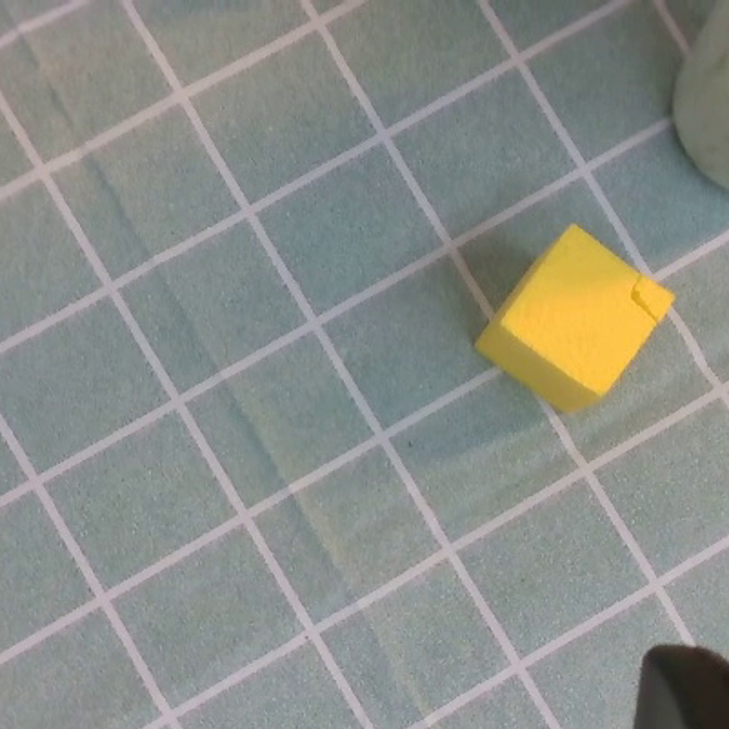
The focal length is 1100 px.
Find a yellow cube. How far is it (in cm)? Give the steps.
Location: (580, 313)
Edges: (529, 386), (618, 260)
Size in the image = sqrt((618 - 529)^2 + (386 - 260)^2) = 154 px
Real size ≈ 4.5 cm
Distance = focal length * real size / size in the image = 1100 * 4.5 / 154 = 32.1 cm
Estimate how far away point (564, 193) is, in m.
0.348
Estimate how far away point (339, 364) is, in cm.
34.0
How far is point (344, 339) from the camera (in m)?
0.341
